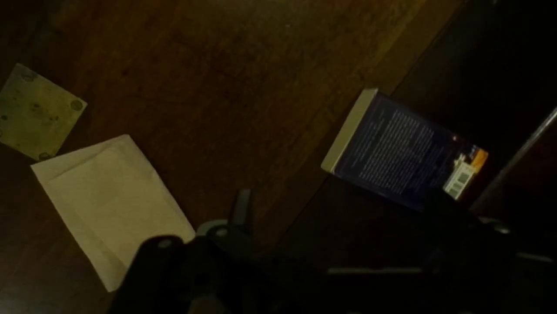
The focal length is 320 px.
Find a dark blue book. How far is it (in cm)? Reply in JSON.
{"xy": [396, 148], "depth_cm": 35.8}
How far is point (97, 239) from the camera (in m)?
0.351
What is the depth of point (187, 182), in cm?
35.7
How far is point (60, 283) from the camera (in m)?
0.359
